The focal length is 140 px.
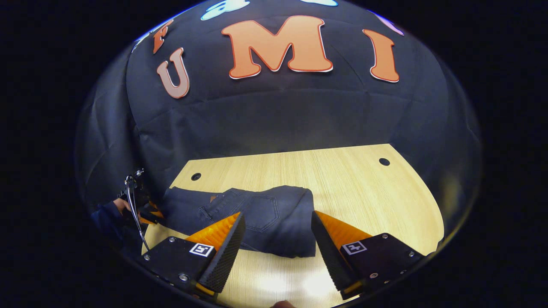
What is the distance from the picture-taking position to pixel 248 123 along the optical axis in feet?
1.737

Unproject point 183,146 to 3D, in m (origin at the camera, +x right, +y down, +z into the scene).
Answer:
(-0.511, -0.069, 0.648)

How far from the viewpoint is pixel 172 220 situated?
1.083 ft

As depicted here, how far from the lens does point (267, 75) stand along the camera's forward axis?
1.264 ft

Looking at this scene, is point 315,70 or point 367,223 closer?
point 367,223

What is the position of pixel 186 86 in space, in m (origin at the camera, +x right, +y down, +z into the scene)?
(-0.389, -0.354, 0.429)

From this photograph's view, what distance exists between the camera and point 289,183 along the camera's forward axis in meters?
0.448

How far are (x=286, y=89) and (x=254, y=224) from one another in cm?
47.2

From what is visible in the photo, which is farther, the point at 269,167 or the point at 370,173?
the point at 269,167

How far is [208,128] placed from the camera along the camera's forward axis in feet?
1.848

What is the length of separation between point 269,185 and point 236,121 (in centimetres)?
31.7

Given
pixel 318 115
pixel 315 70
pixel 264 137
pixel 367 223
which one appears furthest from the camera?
pixel 264 137

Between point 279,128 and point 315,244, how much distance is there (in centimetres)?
46.2

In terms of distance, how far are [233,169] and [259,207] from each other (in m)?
0.286

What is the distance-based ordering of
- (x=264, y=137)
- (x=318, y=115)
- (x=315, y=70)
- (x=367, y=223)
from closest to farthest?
(x=367, y=223), (x=315, y=70), (x=318, y=115), (x=264, y=137)

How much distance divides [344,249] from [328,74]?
0.494 m

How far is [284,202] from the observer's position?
0.314 meters

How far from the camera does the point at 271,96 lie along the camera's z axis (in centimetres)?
44.0

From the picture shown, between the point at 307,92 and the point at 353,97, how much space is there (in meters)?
0.174

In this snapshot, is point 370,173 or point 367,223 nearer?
point 367,223

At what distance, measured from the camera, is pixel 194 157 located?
0.693 metres

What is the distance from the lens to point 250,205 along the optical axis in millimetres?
341

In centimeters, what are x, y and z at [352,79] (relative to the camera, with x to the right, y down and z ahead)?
(26.4, -30.2, 34.4)
